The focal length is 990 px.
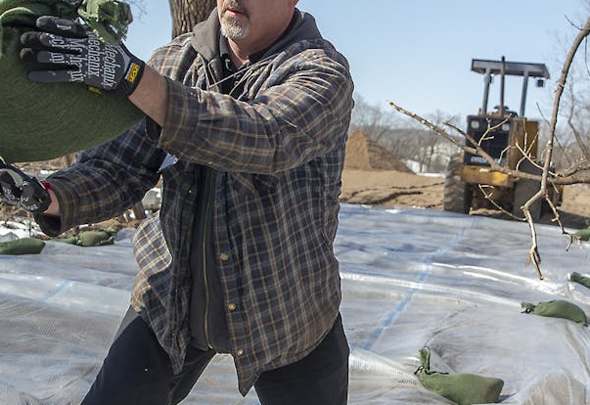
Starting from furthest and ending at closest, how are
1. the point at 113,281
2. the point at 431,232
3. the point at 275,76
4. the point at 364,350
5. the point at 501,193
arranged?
the point at 501,193 > the point at 431,232 > the point at 113,281 > the point at 364,350 > the point at 275,76

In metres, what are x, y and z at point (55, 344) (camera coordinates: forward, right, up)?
(4.76, -1.12, -0.67)

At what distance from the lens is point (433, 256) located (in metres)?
8.25

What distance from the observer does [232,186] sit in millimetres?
2244

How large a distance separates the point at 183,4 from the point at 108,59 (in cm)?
666

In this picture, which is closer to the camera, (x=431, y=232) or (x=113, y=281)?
(x=113, y=281)

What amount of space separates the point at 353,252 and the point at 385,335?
247 cm

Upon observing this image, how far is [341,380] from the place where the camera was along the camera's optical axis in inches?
93.7

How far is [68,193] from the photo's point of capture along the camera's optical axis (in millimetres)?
2218

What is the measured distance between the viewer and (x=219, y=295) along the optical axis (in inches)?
89.1

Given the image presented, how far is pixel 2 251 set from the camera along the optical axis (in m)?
6.29

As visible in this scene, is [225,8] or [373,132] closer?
[225,8]

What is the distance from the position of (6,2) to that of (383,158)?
97.4 feet

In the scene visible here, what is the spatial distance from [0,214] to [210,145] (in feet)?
30.2

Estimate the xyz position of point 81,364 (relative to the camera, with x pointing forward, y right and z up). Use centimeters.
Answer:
(448, -94, -72)

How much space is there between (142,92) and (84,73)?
0.42ft

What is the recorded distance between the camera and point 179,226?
91.1 inches

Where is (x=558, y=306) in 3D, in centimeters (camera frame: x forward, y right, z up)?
(579, 158, -63)

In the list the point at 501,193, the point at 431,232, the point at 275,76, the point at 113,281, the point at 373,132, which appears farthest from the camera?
the point at 373,132

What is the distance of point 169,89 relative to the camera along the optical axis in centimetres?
188

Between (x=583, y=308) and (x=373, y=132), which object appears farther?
(x=373, y=132)

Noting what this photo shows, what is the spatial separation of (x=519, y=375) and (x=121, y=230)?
4118mm

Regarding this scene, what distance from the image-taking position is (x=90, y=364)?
4482mm
